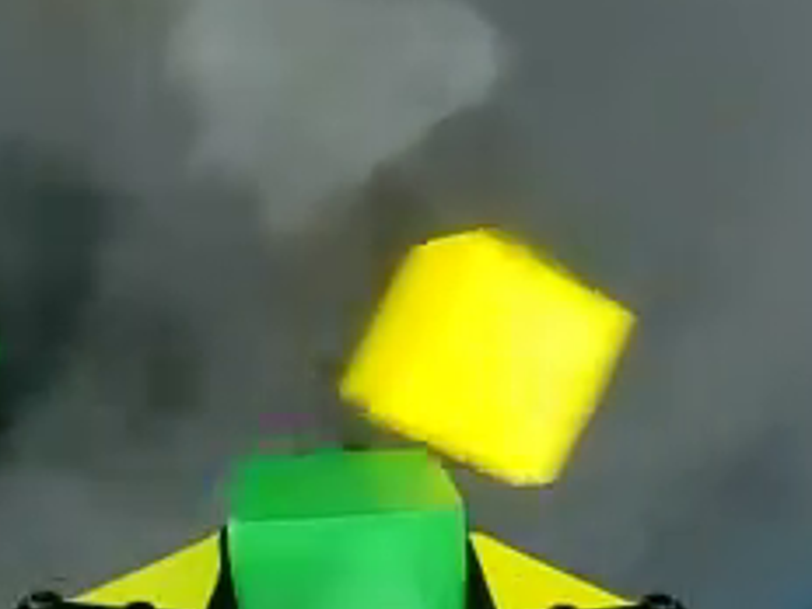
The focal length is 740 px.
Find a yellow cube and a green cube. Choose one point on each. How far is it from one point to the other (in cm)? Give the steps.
Yellow cube: pixel (484, 362), depth ≈ 10.3 cm
Green cube: pixel (344, 544), depth ≈ 8.3 cm
Difference across the image ≈ 2.7 cm
Depth difference = 10.3 − 8.3 = 2.0 cm
Total distance = √(difference across the image² + depth difference²) = √(2.7² + 2.0²) = 3.4 cm
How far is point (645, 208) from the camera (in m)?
0.140
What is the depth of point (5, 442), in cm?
11.9
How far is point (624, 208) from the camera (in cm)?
13.9
